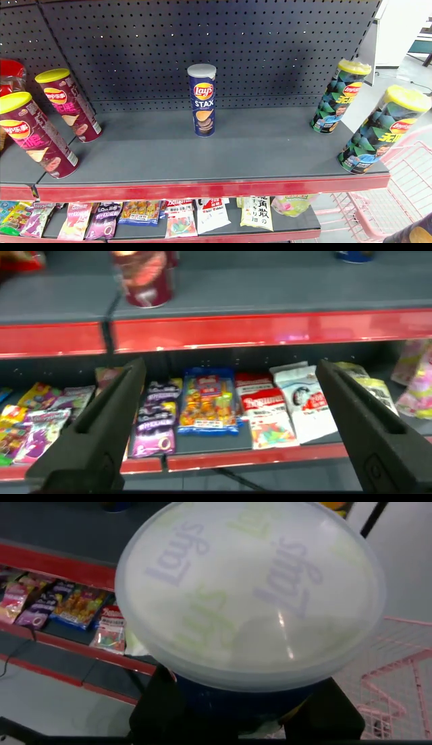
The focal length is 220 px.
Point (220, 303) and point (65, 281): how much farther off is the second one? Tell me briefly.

Just about 5.9 cm.

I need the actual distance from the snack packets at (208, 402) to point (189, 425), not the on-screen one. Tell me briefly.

Estimated: 8.7 cm.

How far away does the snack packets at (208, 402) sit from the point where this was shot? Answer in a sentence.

It's 64.8 cm away.

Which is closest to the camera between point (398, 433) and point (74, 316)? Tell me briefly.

Point (398, 433), I think.

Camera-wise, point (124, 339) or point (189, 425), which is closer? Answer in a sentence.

I'd say point (124, 339).

